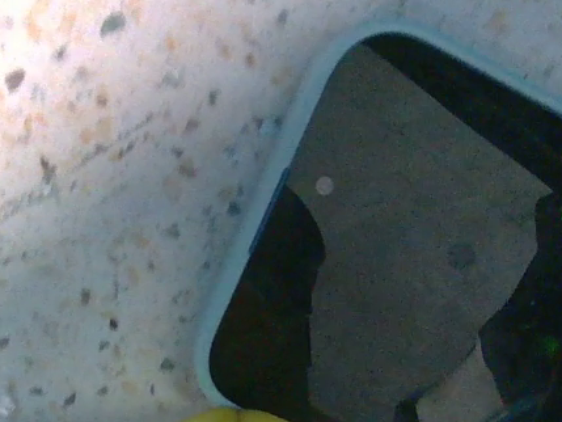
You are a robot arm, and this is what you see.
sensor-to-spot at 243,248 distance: 0.09 metres
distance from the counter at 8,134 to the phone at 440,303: 0.09 metres
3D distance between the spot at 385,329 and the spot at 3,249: 0.07 metres
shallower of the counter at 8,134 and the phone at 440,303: the counter
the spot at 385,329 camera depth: 0.10 metres
